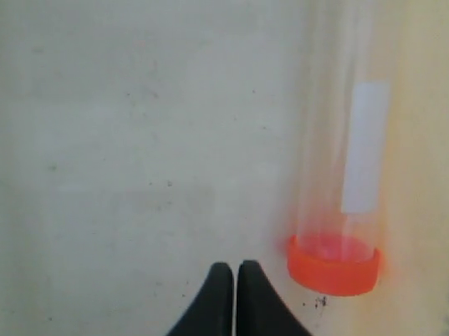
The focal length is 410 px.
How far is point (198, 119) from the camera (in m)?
0.148
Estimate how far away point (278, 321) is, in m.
0.085
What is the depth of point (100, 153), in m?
0.145
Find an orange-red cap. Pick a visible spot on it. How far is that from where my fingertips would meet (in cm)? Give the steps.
Where the fingertips would meet: pixel (236, 292), depth ≈ 12.0 cm
Orange-red cap: pixel (333, 277), depth ≈ 14.9 cm
Ahead = object depth - fingertip depth = 14.9 - 12.0 = 2.9 cm
Right of the fingertips ≈ 3.5 cm
Down from the fingertips ≈ 0.2 cm
Total distance = √(ahead² + right² + down²) = √(2.9² + 3.5² + 0.2²) = 4.5 cm
